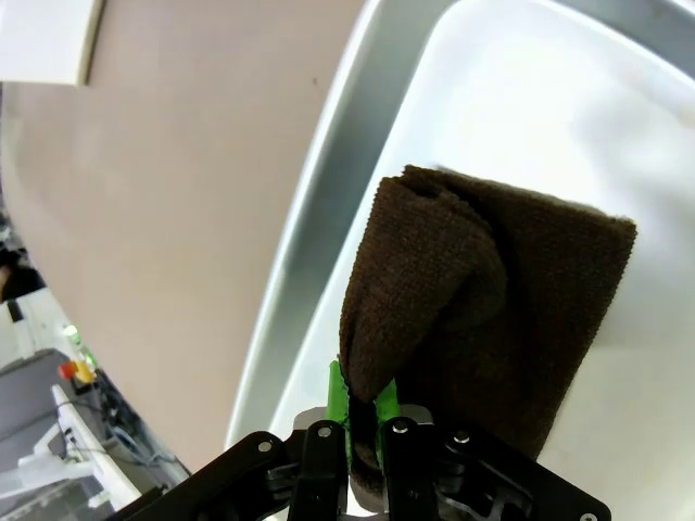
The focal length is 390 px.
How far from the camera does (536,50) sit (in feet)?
0.366

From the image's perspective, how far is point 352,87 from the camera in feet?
0.423

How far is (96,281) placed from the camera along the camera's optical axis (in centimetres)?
35.0

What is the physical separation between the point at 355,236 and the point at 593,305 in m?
0.100

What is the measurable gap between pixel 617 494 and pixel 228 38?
0.303 m

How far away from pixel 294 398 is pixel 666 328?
191 millimetres

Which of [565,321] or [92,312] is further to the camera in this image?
[92,312]

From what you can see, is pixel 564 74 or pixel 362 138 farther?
pixel 362 138

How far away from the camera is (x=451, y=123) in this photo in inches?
5.37

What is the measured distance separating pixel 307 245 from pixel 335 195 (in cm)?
2.4

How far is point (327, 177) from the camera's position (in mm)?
148

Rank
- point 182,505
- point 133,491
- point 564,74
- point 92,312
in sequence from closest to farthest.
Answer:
point 182,505 < point 564,74 < point 92,312 < point 133,491

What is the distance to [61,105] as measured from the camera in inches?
12.60

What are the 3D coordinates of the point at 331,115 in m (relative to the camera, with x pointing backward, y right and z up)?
(-0.132, -0.005, 0.054)

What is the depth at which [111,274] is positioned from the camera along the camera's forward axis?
1.055 ft

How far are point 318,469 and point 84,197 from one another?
0.364 metres

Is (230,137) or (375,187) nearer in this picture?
(375,187)

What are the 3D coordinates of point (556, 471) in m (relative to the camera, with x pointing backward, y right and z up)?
(-0.148, 0.096, -0.094)

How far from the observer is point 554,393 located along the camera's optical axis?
0.128m

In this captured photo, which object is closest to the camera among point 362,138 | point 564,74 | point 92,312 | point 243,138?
point 564,74

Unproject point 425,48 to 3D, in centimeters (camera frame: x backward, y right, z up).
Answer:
(-13.0, 2.9, 8.2)

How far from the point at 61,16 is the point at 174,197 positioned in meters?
0.223

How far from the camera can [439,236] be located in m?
0.115
